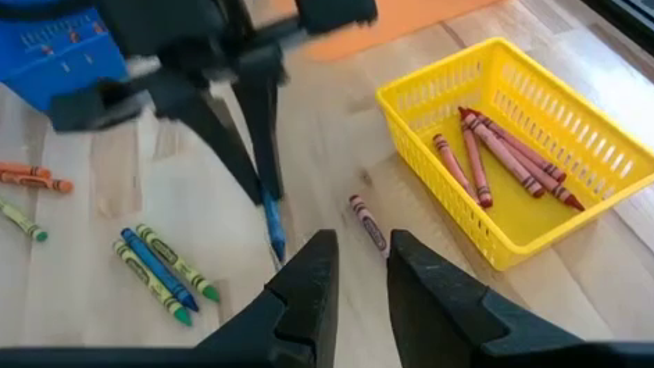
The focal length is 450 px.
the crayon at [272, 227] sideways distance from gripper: 4.4 centimetres to the left.
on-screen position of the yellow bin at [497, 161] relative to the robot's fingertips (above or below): Above.
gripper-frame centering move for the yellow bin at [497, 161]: 11.6 centimetres to the right and 5.1 centimetres down.
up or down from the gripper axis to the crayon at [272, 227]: Down.
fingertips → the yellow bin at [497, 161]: 25.8 centimetres.
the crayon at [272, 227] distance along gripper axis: 14.8 centimetres.
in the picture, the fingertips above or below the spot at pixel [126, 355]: Above.
